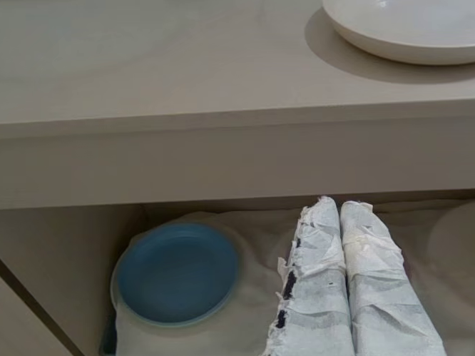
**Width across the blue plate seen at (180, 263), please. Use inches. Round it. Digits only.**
8

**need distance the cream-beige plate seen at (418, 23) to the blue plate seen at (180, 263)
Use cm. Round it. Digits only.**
54

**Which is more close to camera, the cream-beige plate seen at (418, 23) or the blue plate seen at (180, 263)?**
cream-beige plate

